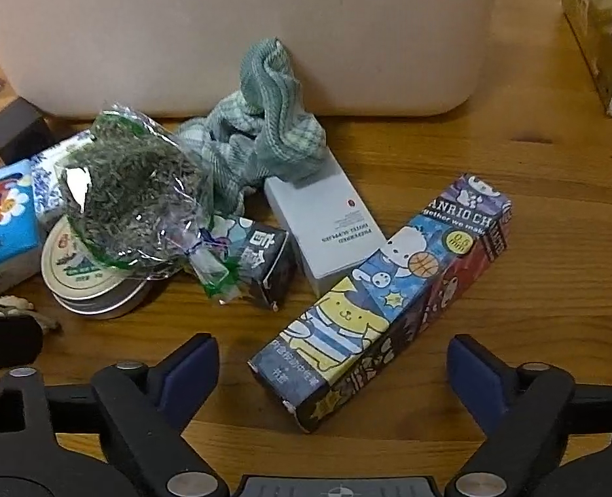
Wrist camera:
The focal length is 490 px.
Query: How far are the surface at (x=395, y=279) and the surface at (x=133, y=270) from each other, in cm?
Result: 9.2 centimetres
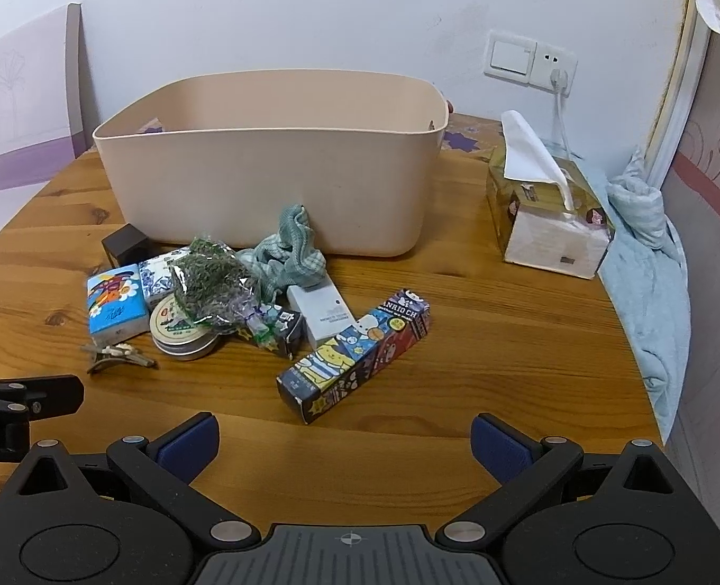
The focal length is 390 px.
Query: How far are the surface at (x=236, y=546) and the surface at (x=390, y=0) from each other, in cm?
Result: 72.6 centimetres
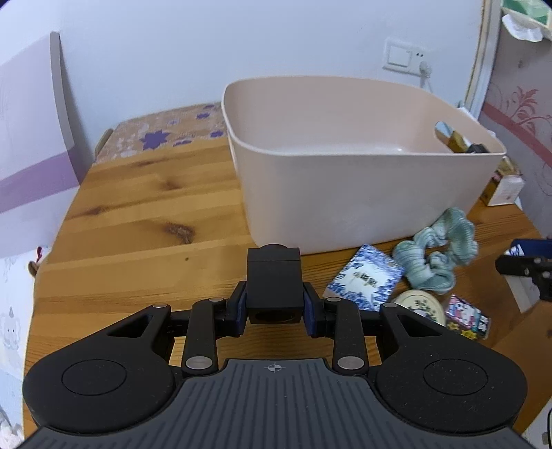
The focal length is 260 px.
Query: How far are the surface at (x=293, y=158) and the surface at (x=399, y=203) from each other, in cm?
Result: 10.4 centimetres
